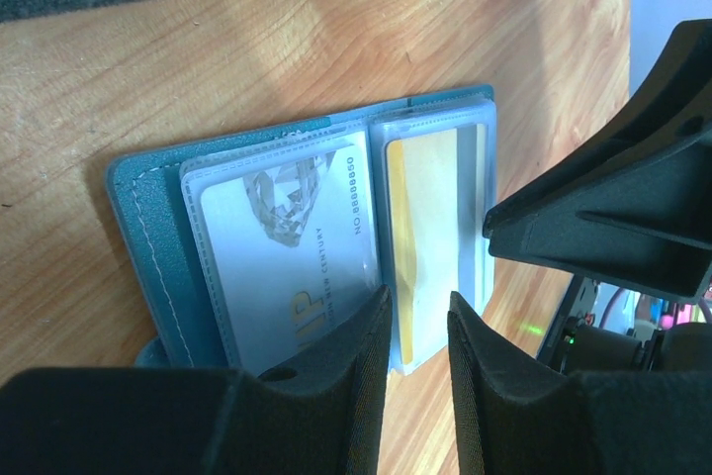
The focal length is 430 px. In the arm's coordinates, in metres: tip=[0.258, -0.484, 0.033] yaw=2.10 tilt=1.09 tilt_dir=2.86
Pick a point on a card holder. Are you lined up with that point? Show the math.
Card holder: at (159, 180)
Where the gripper would land, going straight down: (372, 282)
Error right in the picture ~ -0.073 m
Error up in the picture ~ 0.043 m
Picture right, in the arm's axes = (cos(yaw), sin(yaw)) = (cos(2.10), sin(2.10)) = (-0.505, 0.863)
Picture up, in the arm's axes = (-sin(yaw), cos(yaw)) = (-0.863, -0.505)
Move = error right * picture right + error up * picture up = -0.073 * (-0.505, 0.863) + 0.043 * (-0.863, -0.505) = (0.000, -0.085) m
Target = tip + move = (0.258, -0.484) + (0.000, -0.085) = (0.258, -0.569) m
Distance to move = sqrt(0.000**2 + (-0.085)**2) = 0.085 m
Lined up (within 0.02 m)? 0.085 >= 0.02, so no
